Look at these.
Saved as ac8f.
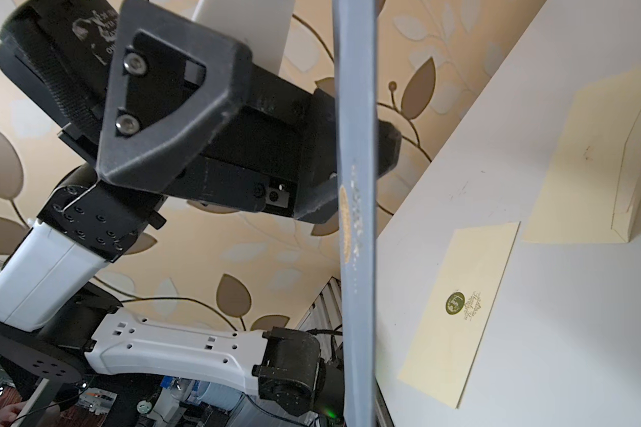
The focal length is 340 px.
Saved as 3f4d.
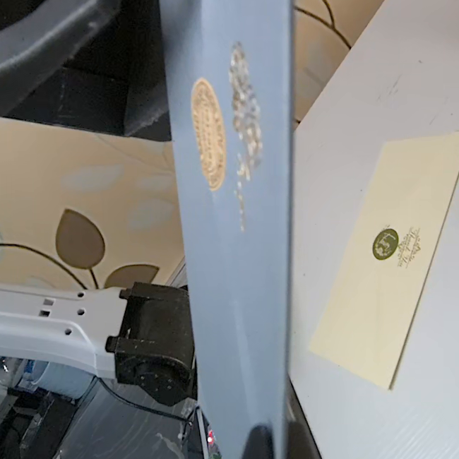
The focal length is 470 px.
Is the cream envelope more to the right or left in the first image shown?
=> Right.
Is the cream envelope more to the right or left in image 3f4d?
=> Right.
